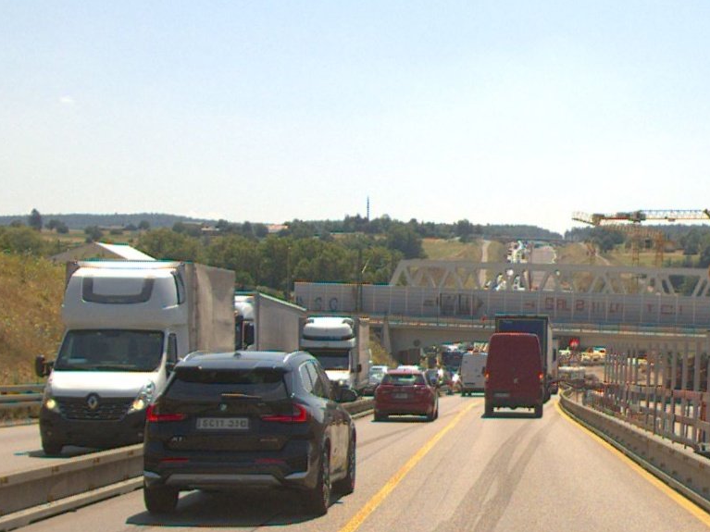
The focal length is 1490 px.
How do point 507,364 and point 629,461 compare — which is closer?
point 629,461

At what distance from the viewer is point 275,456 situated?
14.2 metres

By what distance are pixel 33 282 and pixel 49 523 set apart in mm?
63189

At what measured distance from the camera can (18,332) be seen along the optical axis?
62.2m

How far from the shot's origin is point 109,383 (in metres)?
26.0

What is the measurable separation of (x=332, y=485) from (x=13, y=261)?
61.1 meters

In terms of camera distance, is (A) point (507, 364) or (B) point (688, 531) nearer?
(B) point (688, 531)

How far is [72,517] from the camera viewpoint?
15.1m

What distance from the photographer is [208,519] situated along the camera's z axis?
14965mm

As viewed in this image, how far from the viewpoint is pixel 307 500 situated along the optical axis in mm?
14554

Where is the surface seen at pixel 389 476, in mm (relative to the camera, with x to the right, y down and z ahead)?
(469, 2790, 20706)

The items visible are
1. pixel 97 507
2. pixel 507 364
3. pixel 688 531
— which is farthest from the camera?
pixel 507 364

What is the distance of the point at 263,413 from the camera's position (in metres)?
14.2

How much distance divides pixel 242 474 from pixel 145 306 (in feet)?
43.9

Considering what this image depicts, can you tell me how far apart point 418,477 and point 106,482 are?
201 inches

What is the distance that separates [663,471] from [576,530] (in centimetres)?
737

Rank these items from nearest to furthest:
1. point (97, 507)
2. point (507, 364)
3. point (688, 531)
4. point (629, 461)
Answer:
point (688, 531)
point (97, 507)
point (629, 461)
point (507, 364)

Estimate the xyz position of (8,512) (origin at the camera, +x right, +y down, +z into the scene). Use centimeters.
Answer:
(-307, 210, 1373)

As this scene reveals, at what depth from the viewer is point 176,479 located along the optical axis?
14.2 m

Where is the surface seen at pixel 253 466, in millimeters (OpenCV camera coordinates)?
(-949, 1795, 14122)

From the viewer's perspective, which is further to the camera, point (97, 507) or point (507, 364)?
point (507, 364)

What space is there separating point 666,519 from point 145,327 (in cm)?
1407

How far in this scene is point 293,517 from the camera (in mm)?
15077
